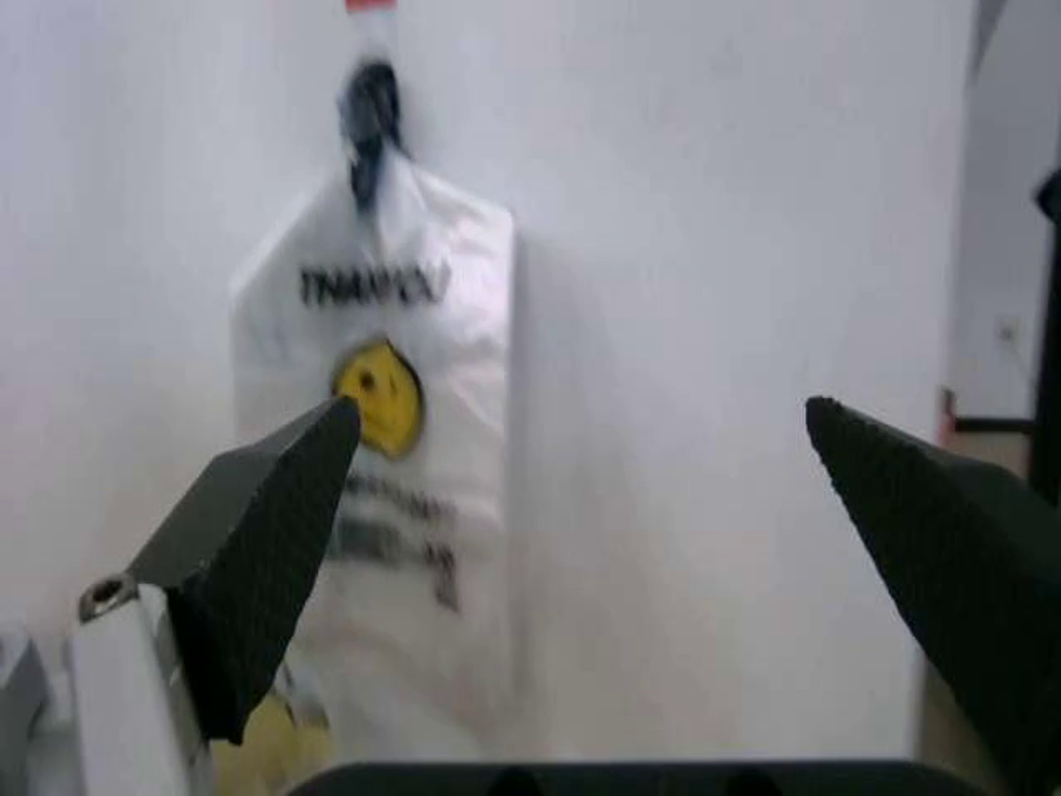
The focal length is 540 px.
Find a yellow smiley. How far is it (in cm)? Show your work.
Pixel: (377, 377)
Edges: (355, 350), (411, 446)
Span in the image = √((411 − 355)² + (446 − 350)²) = 111 px
Actual span ≈ 10.4 cm
Depth = focal length × actual span ÷ span in the image = 540 × 10.4 ÷ 111 = 50.6 cm
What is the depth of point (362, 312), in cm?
52.6
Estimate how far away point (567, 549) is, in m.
0.529
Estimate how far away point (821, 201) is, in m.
0.466
